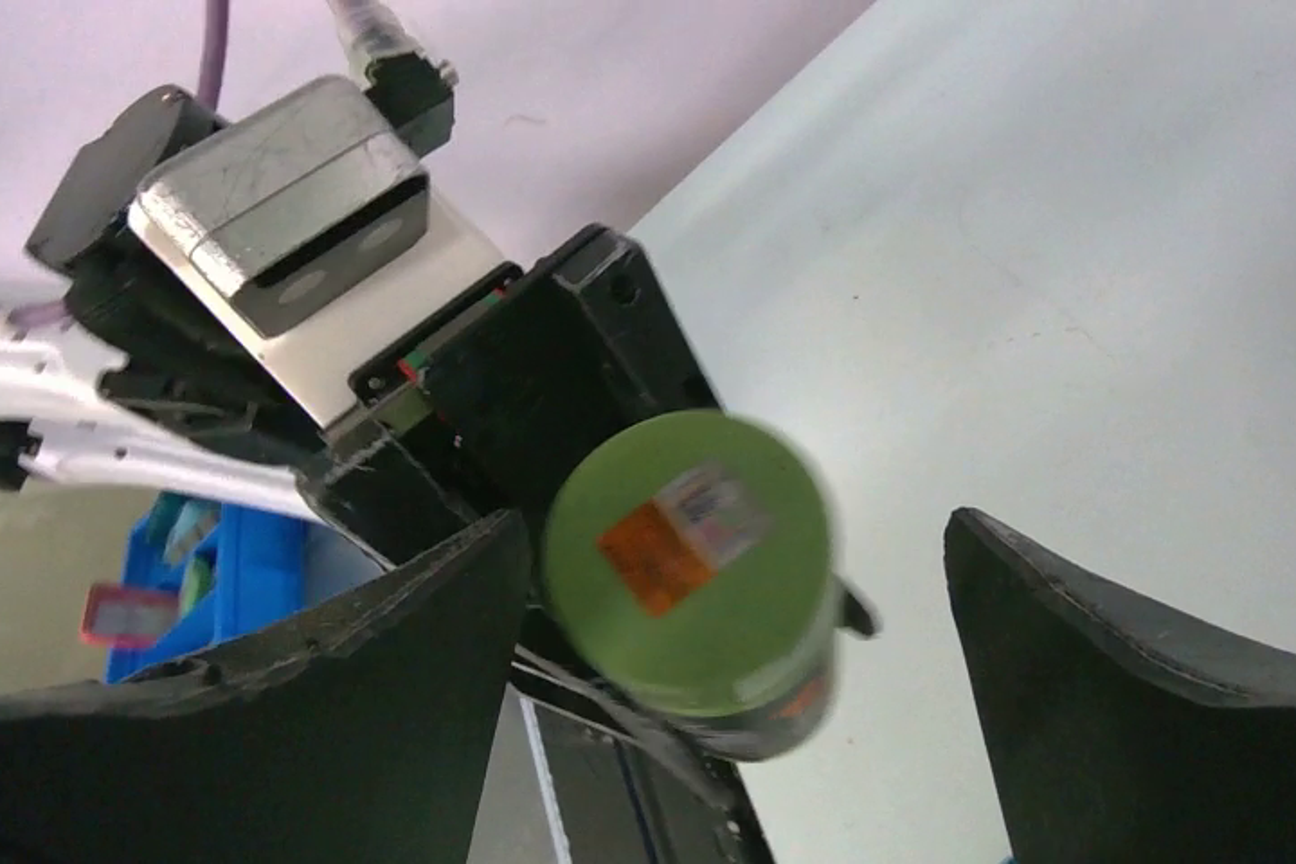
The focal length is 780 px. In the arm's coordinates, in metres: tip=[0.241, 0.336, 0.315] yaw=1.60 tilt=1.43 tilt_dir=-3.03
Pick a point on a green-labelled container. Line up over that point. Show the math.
Green-labelled container: at (686, 548)
Where the gripper would land: (736, 524)
Gap right in the image: about 0.002 m
Gap up in the image: about -0.011 m
Image right, in the arm's axes = (cos(yaw), sin(yaw)) = (cos(1.60), sin(1.60)) = (-0.029, 1.000)
Image up, in the arm's axes = (-sin(yaw), cos(yaw)) = (-1.000, -0.029)
Move = gap right * image right + gap up * image up = 0.002 * (-0.029, 1.000) + (-0.011) * (-1.000, -0.029) = (0.011, 0.002) m
Target = tip + move = (0.241, 0.336) + (0.011, 0.002) = (0.252, 0.338) m
Length of the move = sqrt(0.011^2 + 0.002^2) = 0.011 m
Already lined up (within 0.02 m)? 0.011 < 0.02, so yes
